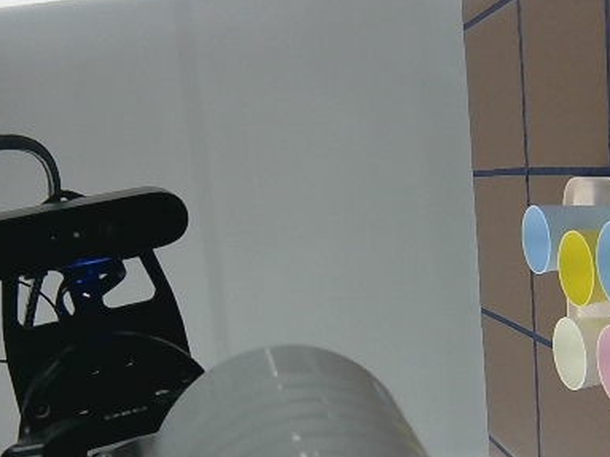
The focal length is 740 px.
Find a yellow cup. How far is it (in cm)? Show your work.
Location: (577, 250)
Edges: (577, 231), (584, 304)
Size in the image = √((584 − 577)² + (304 − 231)²) = 73 px
Physical size ≈ 7.3 cm
Distance = focal length × physical size ÷ size in the image = 740 × 7.3 ÷ 73 = 74.0 cm
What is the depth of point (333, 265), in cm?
211.7
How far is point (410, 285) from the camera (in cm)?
212.6
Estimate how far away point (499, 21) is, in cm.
107.1
